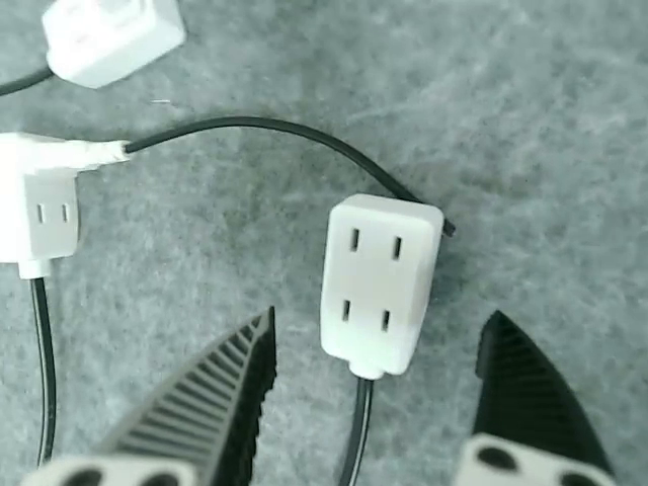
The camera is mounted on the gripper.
- How long is the four-slot socket block (centimeters)? A rough figure will do. Say it as you would aloud.
- Five centimetres.
- gripper aperture needed for the four-slot socket block (centimeters)? A rough figure will do. Say it as you would aloud.
- Three centimetres.
